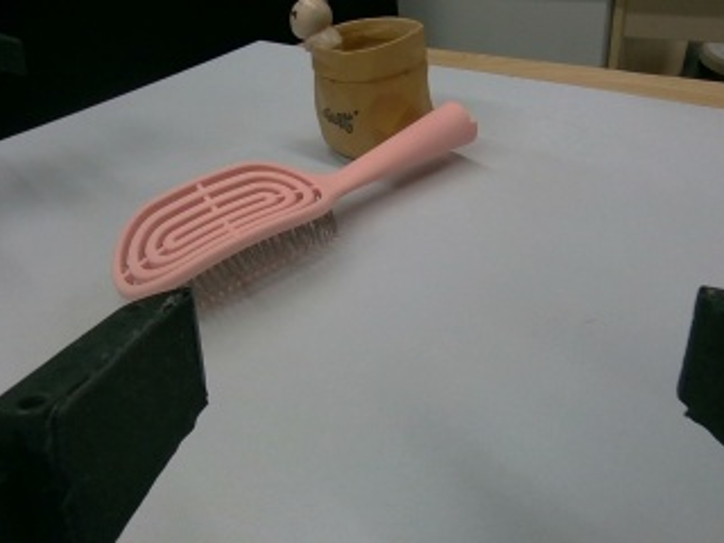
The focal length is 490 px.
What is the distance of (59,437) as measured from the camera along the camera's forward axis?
61 millimetres

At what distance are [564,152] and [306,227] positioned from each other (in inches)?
6.65

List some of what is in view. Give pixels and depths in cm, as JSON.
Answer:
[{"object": "small tan pouch-shaped cup", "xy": [369, 87], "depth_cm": 30.0}, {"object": "pink hairbrush", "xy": [256, 209], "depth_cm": 25.6}]

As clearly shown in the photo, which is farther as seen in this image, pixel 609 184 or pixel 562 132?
pixel 562 132

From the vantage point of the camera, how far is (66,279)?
0.996ft

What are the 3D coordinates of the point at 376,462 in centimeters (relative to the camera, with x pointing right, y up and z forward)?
(0.5, -6.6, 17.0)

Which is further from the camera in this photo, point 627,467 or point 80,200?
point 80,200

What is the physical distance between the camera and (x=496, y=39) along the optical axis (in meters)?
1.46

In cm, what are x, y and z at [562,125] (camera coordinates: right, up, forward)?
(13.9, 10.1, 33.2)

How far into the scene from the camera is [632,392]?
0.551ft

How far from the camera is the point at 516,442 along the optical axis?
16.4 cm

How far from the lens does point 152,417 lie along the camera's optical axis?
7.8 cm

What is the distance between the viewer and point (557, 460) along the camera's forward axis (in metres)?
0.16

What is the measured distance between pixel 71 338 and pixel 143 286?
59 millimetres

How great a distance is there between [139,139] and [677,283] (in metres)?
0.45

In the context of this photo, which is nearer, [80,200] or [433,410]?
[433,410]

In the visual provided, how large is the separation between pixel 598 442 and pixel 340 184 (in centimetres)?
18.3

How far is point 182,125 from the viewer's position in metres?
0.47
